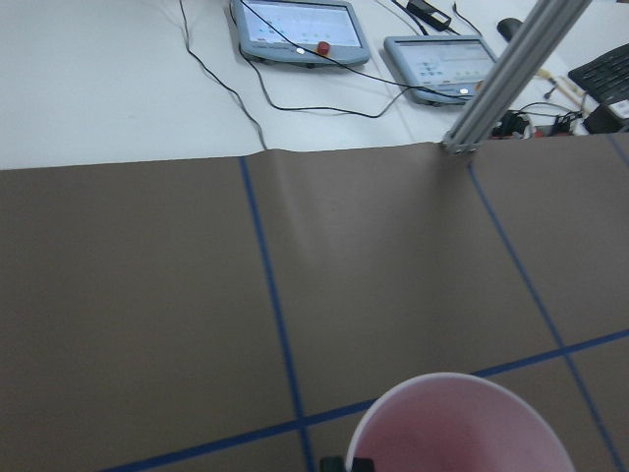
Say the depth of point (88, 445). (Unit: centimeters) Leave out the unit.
45.2
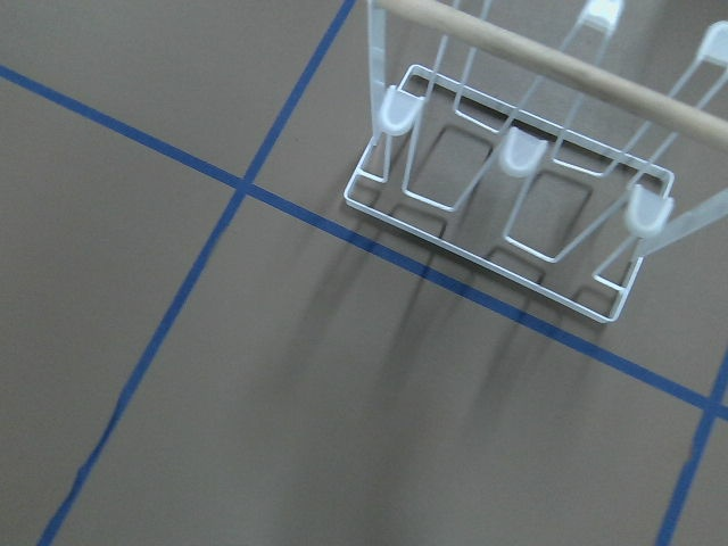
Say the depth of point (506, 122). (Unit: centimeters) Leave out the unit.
40.4
